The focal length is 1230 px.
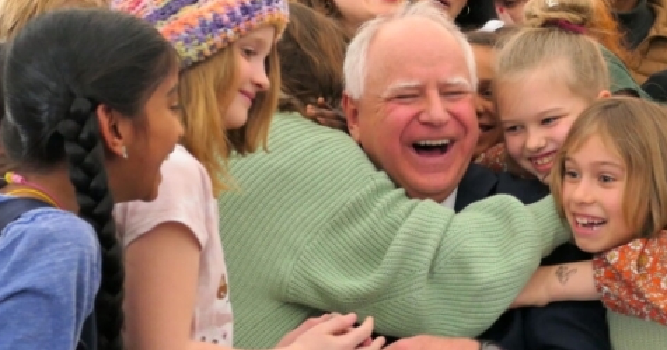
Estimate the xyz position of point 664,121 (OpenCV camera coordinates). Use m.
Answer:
(0.74, -0.12, 2.70)

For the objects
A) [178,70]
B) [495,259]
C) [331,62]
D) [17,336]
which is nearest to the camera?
[17,336]

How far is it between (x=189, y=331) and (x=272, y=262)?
0.47 meters

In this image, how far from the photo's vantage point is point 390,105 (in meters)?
2.95

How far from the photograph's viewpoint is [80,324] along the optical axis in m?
1.88

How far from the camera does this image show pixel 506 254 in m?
2.66

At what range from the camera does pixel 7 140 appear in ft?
6.77

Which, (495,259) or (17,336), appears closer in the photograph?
(17,336)

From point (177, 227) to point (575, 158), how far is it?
3.23 feet

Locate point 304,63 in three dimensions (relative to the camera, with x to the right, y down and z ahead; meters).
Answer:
(-0.07, -0.28, 3.09)

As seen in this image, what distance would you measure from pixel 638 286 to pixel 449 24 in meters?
0.87

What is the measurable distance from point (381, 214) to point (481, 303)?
0.29 metres

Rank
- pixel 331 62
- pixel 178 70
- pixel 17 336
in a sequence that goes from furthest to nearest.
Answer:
1. pixel 331 62
2. pixel 178 70
3. pixel 17 336

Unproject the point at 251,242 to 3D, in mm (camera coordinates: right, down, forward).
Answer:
(-176, 146, 2673)

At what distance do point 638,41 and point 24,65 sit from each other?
320 centimetres

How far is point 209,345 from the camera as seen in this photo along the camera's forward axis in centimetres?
220

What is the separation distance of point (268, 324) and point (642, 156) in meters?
0.90

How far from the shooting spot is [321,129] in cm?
285

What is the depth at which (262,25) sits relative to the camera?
2473 millimetres

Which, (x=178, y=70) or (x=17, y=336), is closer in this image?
(x=17, y=336)

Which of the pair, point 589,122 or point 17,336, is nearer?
point 17,336

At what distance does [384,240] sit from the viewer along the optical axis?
262 centimetres

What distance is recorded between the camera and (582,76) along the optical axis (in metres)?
3.03
